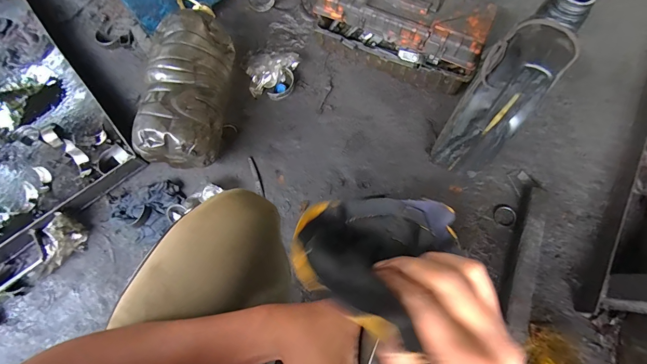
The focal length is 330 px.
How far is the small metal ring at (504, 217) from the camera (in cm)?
69.0
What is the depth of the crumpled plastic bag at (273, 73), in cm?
81.7
